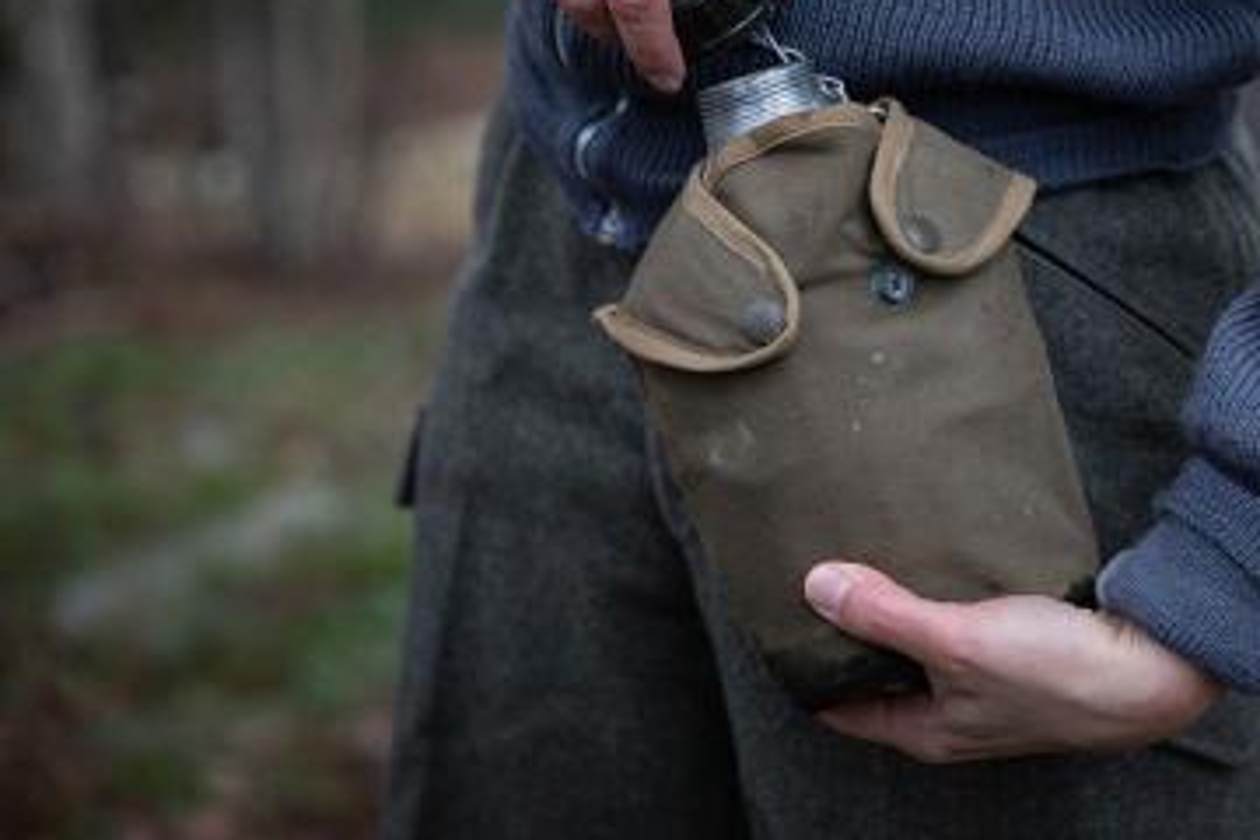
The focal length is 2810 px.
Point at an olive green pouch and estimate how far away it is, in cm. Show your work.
Pixel: (855, 383)
Edges: (792, 117), (918, 684)
Size in the image = sqrt((918 - 792)^2 + (684 - 117)^2) = 581 px
Real size: about 22.7 cm
Depth = focal length * real size / size in the image = 2810 * 22.7 / 581 = 109.8 cm
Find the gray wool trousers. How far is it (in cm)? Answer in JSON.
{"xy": [638, 610], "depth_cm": 128.1}
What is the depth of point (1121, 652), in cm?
106.6
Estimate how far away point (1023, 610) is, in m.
1.071
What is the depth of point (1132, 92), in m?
1.170
